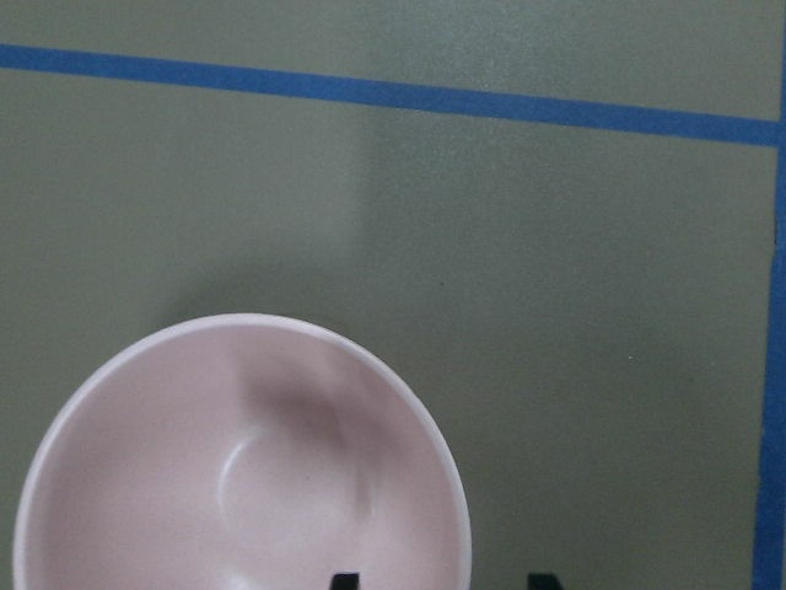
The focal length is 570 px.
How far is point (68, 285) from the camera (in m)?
0.22
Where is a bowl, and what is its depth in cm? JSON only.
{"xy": [243, 451], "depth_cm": 20.3}
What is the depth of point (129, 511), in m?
0.18
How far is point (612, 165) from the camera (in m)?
0.21
